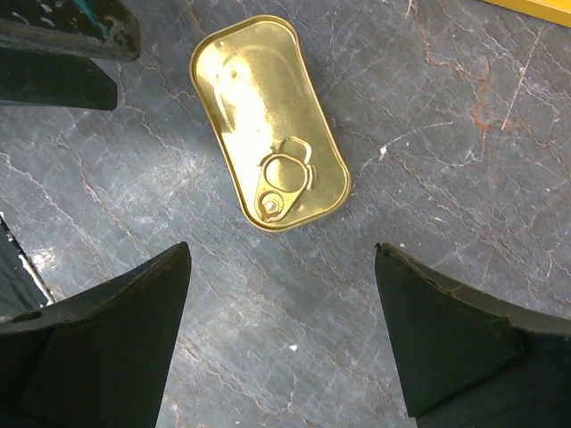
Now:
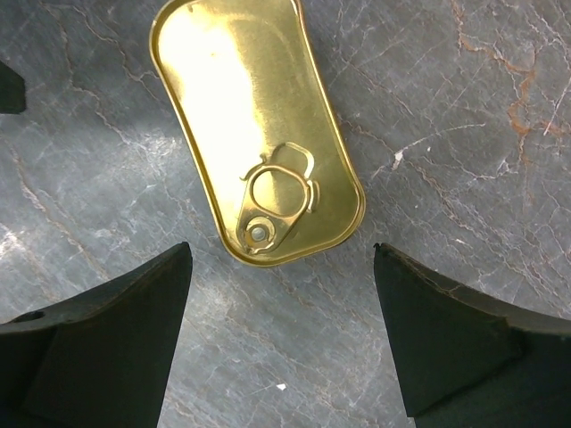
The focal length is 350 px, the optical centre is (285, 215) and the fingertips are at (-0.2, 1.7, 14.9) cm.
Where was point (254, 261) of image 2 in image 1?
[268, 227]
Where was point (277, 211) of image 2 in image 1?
[284, 188]
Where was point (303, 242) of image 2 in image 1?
[305, 211]
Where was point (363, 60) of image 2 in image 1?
[351, 75]
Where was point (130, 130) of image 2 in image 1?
[169, 137]
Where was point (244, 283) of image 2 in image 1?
[260, 259]
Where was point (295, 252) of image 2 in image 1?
[300, 219]
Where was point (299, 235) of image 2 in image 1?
[302, 207]
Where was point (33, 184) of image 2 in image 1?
[92, 182]
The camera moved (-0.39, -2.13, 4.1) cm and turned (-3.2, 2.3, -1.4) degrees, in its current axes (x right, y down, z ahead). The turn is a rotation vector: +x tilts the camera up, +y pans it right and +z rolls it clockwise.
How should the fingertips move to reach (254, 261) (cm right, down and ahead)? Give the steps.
Same point in image 1: (268, 227)
Lens distortion: small
Corrected for the turn = (268, 227) rotated by (3.2, -2.3, 1.4) degrees = (254, 207)
Disparity in y = 207 − 261 = -54 px
Pixels from centre = 207 − 215 = -8 px
Depth = (focal length × move down − pixels from centre × move ahead) ÷ disparity = (350 × (-2.13) − (-8) × 4.1) ÷ (-54) = (-745.5 − (-32.8)) ÷ (-54) = -712.7 ÷ (-54) = 13.2 cm
Right of the camera = (x − centre x) × depth ÷ focal length = (254 − 285) × 13.2 ÷ 350 = -1.2 cm
Down from the camera = (y − centre y) × depth ÷ focal length = (261 − 215) × 13.2 ÷ 350 = 1.7 cm
From the fingertips = (right, down, depth) − fingertips = (-1.2, 1.7, 13.2) − (-0.2, 1.7, 14.9) = (-1.0, 0.0, -1.7) cm
Between the fingers? maybe
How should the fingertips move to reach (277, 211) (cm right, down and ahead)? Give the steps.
Same point in image 1: (284, 188)
Lens distortion: small
Corrected for the turn = (284, 188) rotated by (3.2, -2.3, 1.4) degrees = (271, 168)
Disparity in y = 168 − 211 = -43 px
Pixels from centre = 168 − 215 = -47 px
Depth = (focal length × move down − pixels from centre × move ahead) ÷ disparity = (350 × (-2.13) − (-47) × 4.1) ÷ (-43) = (-745.5 − (-192.7)) ÷ (-43) = -552.8 ÷ (-43) = 12.9 cm
Right of the camera = (x − centre x) × depth ÷ focal length = (277 − 285) × 12.9 ÷ 350 = -0.3 cm
Down from the camera = (y − centre y) × depth ÷ focal length = (211 − 215) × 12.9 ÷ 350 = -0.1 cm
From the fingertips = (right, down, depth) − fingertips = (-0.3, -0.1, 12.9) − (-0.2, 1.7, 14.9) = (-0.1, -1.8, -2.0) cm
Between the fingers? no
